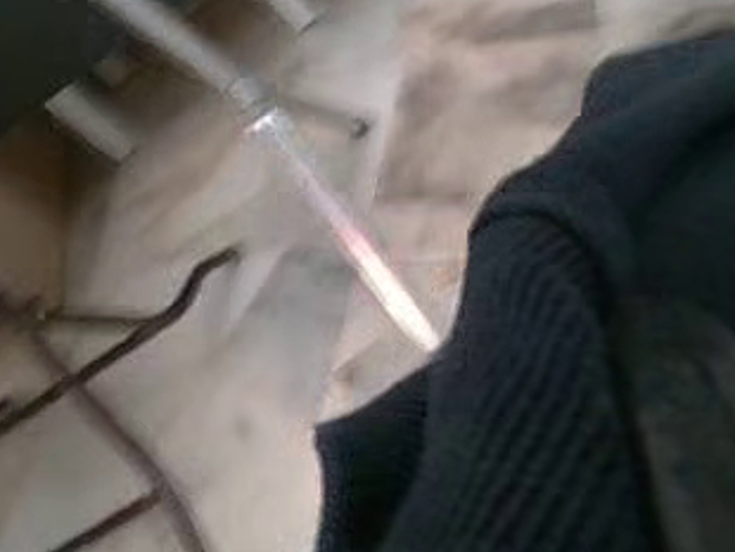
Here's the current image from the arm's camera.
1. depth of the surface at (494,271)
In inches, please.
3.0
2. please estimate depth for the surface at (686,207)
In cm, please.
10.8
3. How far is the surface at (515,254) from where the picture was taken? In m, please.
0.076
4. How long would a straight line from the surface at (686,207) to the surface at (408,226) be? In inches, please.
43.0
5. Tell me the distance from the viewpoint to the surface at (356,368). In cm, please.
112.5
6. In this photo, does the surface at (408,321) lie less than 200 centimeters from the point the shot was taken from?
Yes.
